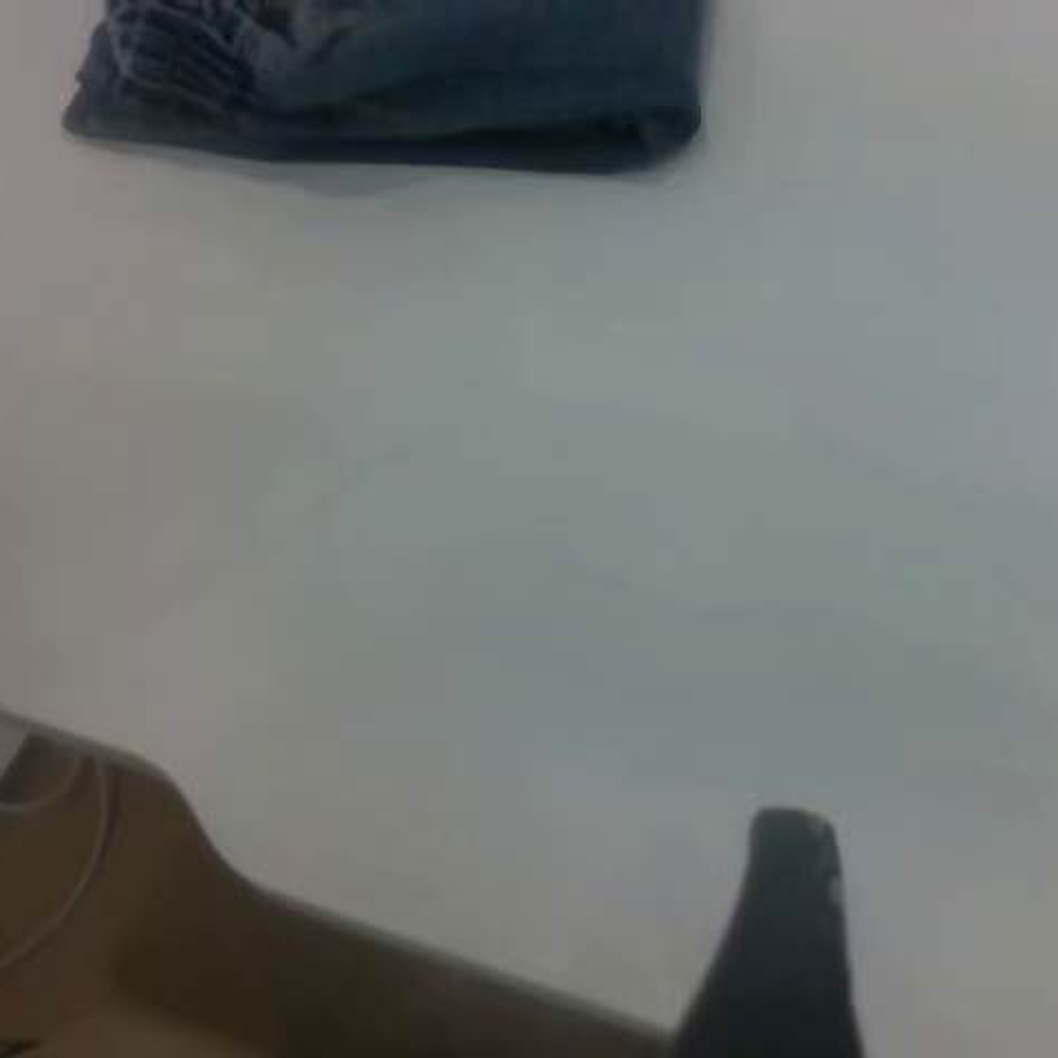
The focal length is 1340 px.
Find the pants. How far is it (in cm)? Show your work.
Location: (406, 89)
Opposite edges: (78, 87), (699, 87)
Size in the image = 699 - 78 = 621 px
Actual size ≈ 26.2 cm
Distance = focal length * actual size / size in the image = 1340 * 26.2 / 621 = 56.5 cm
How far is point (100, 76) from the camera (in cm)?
56.0
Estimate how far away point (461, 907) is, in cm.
39.9
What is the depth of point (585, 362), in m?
0.493
